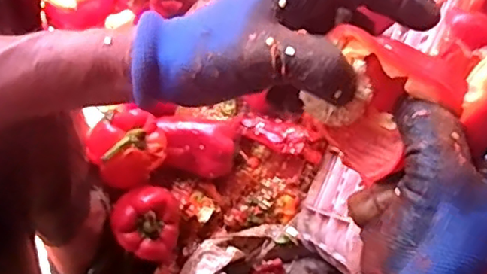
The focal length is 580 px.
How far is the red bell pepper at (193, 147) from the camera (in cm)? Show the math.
Opposite edges: (156, 123), (239, 123)
Actual size ≈ 11.0 cm
Apparent size = 239 - 156 = 83 px
Distance from the camera = focal length * actual size / apparent size = 580 * 11.0 / 83 = 76.9 cm
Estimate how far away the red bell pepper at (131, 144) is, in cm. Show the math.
Opposite edges: (86, 145), (167, 145)
Actual size ≈ 9.7 cm
Apparent size = 167 - 86 = 81 px
Distance from the camera = focal length * actual size / apparent size = 580 * 9.7 / 81 = 69.5 cm
